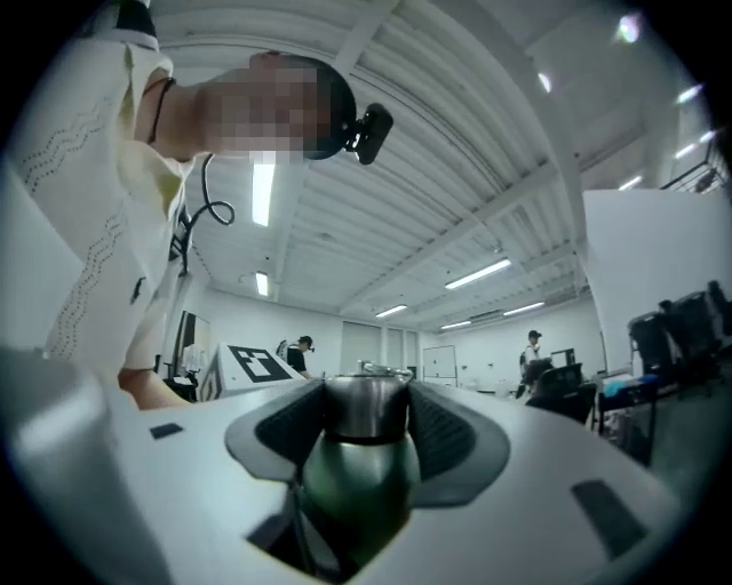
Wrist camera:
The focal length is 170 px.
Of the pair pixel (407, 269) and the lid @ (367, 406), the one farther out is pixel (407, 269).
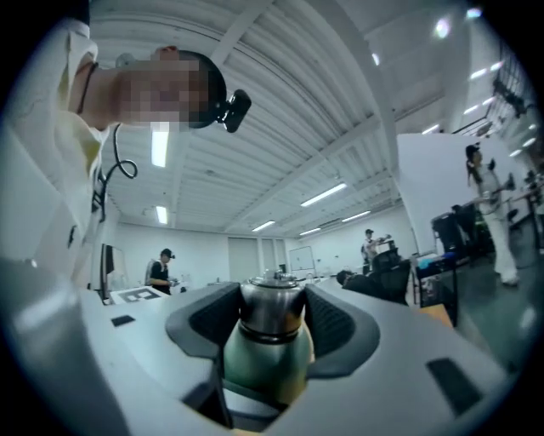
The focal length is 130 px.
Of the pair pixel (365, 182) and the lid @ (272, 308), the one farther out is pixel (365, 182).
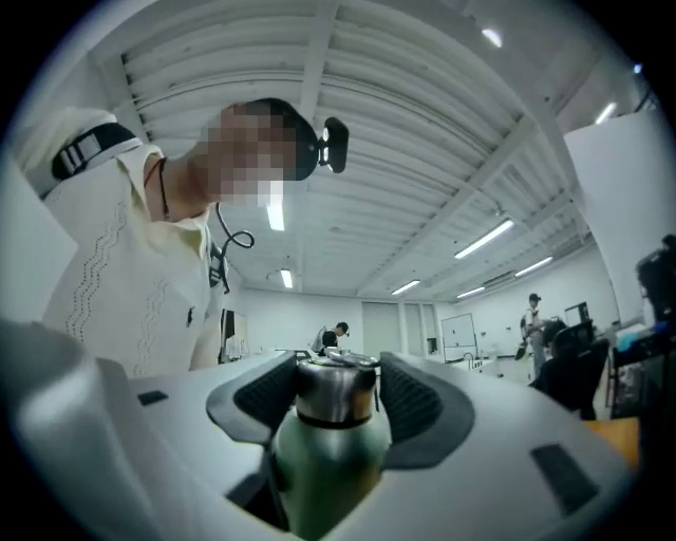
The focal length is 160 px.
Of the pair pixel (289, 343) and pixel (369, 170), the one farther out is pixel (289, 343).
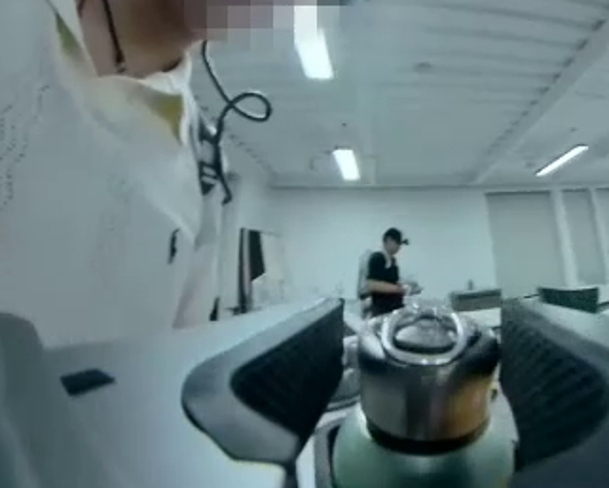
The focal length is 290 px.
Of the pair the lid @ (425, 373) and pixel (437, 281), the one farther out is pixel (437, 281).
